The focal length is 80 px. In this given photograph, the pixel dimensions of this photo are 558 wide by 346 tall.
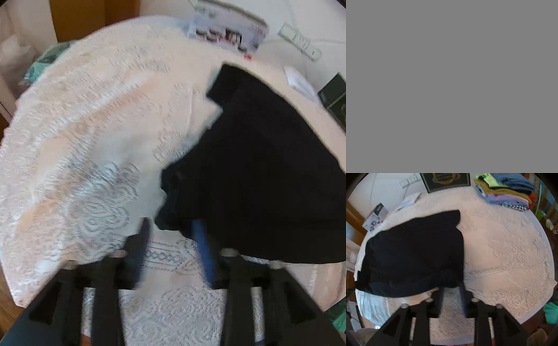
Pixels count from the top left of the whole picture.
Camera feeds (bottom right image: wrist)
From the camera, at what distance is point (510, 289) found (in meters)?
0.156

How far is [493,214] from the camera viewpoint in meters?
0.232

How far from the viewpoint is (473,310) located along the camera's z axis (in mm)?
69

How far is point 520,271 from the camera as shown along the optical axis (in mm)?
162

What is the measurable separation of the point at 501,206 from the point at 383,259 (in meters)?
0.524

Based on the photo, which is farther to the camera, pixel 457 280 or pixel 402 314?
pixel 457 280

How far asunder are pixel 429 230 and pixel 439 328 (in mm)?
291

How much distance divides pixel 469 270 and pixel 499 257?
0.089m

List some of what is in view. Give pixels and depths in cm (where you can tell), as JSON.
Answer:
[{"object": "white booklet", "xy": [408, 200], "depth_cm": 37.8}, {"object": "dark box", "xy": [445, 181]}, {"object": "small carton", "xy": [375, 215]}]

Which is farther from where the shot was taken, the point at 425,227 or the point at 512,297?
the point at 425,227

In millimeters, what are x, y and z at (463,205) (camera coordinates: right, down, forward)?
(53, -234, 270)

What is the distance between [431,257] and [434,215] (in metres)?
0.175

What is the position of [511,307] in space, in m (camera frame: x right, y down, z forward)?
(0.153, 0.113, 0.141)

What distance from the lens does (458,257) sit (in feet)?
0.662

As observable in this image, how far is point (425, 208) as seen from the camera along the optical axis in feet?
1.014

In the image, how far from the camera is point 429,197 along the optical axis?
13.62 inches

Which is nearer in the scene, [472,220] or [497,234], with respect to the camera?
[497,234]

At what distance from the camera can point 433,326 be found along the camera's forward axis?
0.165 meters
